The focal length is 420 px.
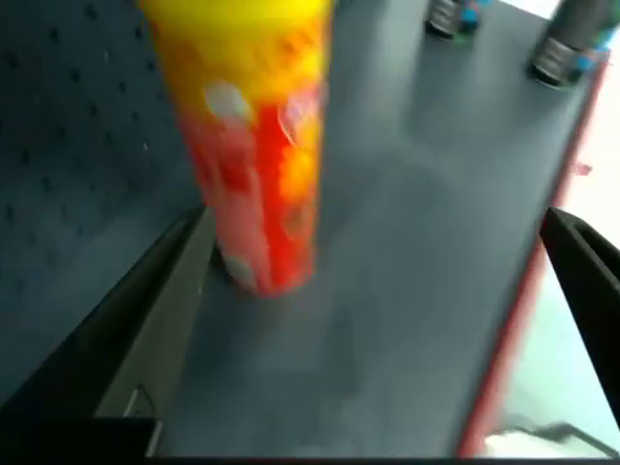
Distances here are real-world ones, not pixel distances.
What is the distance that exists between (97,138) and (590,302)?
30.1 centimetres

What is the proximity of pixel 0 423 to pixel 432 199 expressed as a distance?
1.071 feet

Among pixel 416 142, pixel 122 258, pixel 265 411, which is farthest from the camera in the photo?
pixel 416 142

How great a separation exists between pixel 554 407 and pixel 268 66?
130.0 centimetres

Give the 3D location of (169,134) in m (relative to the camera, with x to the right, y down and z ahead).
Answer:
(-0.113, -0.079, 0.357)

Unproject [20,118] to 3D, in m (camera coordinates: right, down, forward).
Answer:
(-0.159, -0.063, 0.248)

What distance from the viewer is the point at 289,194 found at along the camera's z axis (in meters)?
0.219

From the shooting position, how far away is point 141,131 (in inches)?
12.97

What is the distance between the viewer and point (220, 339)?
291mm

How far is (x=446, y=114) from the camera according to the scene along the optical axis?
41.0 centimetres

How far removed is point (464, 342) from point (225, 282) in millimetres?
175

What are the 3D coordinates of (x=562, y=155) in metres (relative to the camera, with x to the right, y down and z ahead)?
(0.236, -0.072, 0.376)

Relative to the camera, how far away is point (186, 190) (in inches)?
14.14

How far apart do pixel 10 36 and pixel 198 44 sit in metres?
0.140

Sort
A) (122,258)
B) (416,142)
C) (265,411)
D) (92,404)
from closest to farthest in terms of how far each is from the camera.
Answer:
(92,404)
(265,411)
(122,258)
(416,142)

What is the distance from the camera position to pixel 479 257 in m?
0.320

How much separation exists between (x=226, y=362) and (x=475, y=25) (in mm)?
438

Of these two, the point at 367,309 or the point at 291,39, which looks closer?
the point at 291,39

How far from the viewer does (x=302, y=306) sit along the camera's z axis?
0.303 meters

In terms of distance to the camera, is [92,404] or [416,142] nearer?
[92,404]

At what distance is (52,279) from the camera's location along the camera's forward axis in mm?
318

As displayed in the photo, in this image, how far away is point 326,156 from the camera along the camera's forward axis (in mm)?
380
